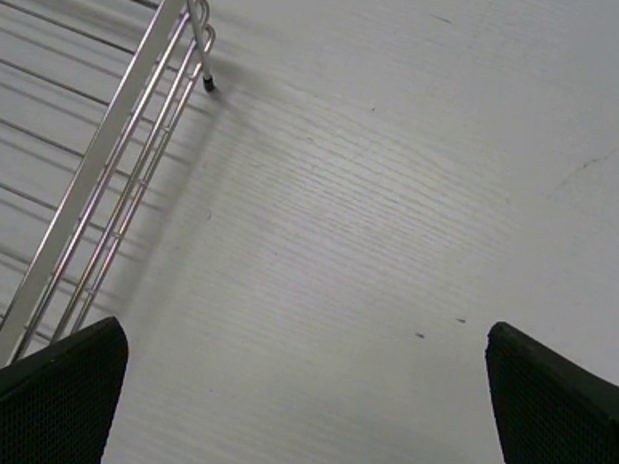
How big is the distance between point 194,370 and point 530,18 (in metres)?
0.262

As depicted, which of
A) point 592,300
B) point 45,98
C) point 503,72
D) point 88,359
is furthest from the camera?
point 45,98

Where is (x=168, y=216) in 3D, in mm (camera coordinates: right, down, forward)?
(-76, -8, 343)

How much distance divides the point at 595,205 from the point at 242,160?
18.8 centimetres

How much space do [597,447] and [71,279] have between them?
1.005 feet

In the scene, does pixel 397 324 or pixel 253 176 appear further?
pixel 253 176

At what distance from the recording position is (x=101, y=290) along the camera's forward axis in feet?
1.112

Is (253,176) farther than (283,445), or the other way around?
(253,176)

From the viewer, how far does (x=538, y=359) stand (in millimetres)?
115

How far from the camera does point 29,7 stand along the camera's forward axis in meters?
0.377

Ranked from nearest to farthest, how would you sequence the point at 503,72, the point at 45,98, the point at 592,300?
the point at 592,300
the point at 503,72
the point at 45,98

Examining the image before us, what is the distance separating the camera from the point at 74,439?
0.392ft

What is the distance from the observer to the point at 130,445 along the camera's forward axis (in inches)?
12.61

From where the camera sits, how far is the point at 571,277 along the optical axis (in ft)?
1.031

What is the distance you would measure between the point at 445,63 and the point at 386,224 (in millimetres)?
96

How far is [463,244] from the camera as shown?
1.061ft

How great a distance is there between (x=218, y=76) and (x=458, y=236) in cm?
15.9

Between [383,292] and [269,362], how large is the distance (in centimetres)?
6.9

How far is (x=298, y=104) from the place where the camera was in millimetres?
348

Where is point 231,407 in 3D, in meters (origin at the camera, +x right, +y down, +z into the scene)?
(-0.040, 0.090, 0.319)

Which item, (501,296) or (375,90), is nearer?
(501,296)

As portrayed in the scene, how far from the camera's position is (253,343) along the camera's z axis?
12.77 inches

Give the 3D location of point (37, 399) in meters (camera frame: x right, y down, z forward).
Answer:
(-0.046, 0.028, 0.105)
